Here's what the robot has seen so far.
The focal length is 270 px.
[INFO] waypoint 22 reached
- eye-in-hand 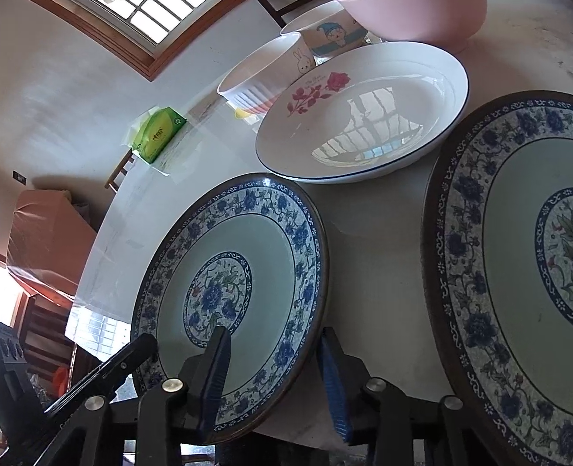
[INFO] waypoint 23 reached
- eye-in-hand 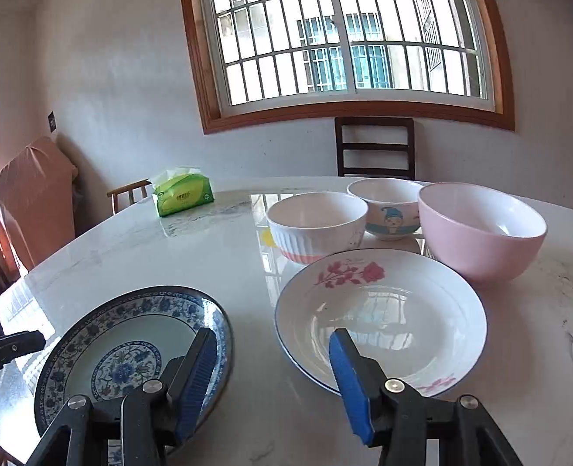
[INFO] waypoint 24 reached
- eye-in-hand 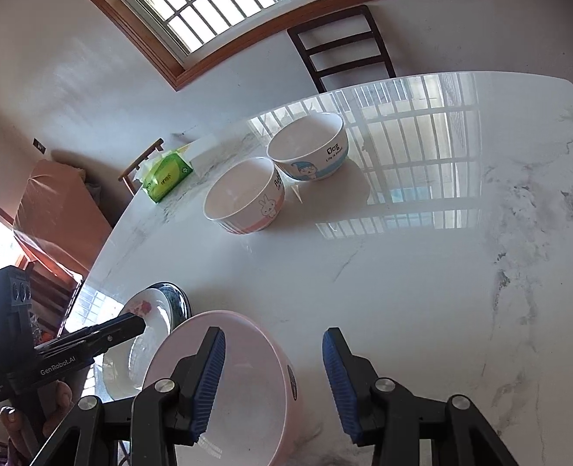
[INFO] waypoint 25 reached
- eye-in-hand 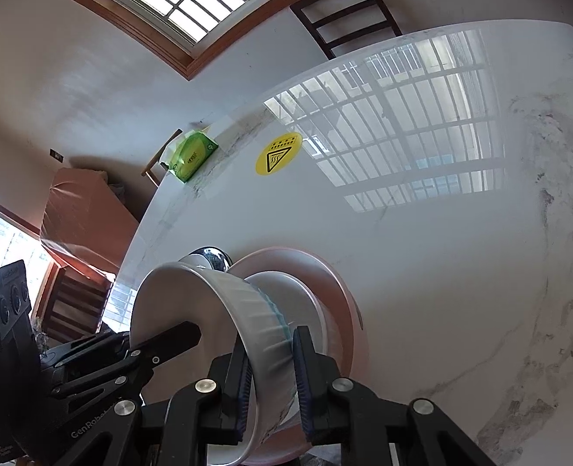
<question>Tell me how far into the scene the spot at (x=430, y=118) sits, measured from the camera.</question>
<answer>Approximately 26.4 cm.</answer>
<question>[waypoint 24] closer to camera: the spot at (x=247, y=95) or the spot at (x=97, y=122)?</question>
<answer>Closer: the spot at (x=247, y=95)</answer>
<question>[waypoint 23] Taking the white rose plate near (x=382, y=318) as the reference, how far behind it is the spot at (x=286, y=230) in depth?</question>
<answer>Depth difference is 4.4 cm.</answer>
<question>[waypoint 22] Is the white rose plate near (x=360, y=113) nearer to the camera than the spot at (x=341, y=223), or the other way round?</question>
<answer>That would be the spot at (x=341, y=223).</answer>
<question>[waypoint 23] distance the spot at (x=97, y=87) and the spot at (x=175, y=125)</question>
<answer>Somewhere around 88.0 cm.</answer>
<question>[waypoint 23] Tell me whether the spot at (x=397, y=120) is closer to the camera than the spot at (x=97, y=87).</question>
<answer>Yep.</answer>
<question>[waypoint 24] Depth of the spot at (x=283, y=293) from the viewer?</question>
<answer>Approximately 27.9 cm.</answer>
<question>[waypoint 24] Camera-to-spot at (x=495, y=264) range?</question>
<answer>Approximately 18.4 cm.</answer>
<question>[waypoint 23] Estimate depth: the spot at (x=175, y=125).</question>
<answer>The depth is 134.8 cm.</answer>
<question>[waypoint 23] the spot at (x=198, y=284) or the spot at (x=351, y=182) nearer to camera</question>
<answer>The spot at (x=198, y=284) is in front.</answer>
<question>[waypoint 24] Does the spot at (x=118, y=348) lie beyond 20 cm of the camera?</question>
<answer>Yep.</answer>
